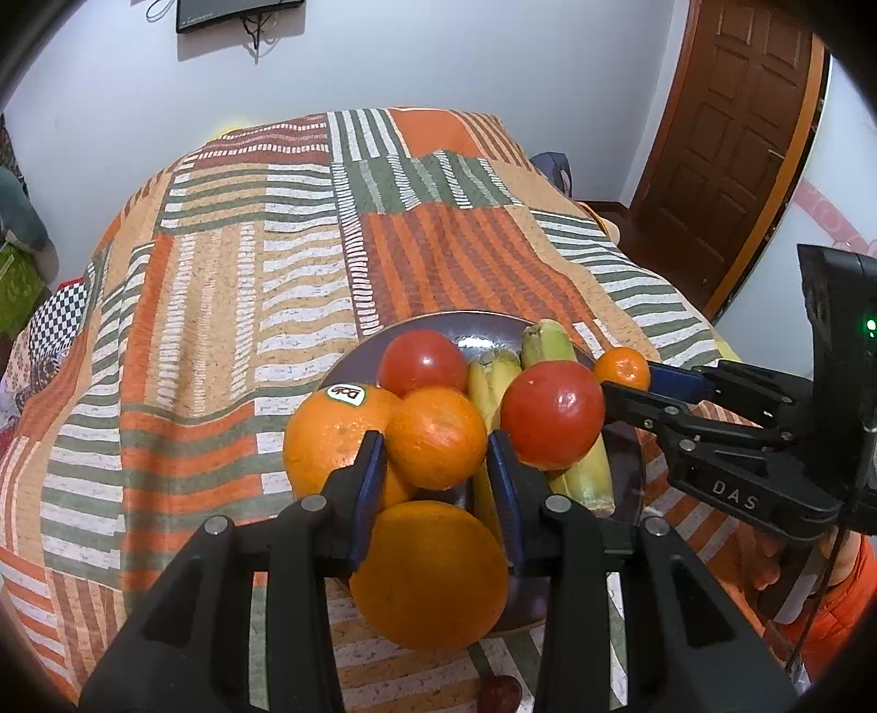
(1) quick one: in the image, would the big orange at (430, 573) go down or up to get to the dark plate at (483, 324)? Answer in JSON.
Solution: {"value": "up"}
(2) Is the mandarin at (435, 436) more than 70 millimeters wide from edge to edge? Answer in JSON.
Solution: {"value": false}
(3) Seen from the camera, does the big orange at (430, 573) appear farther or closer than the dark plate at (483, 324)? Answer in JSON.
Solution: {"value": "closer"}
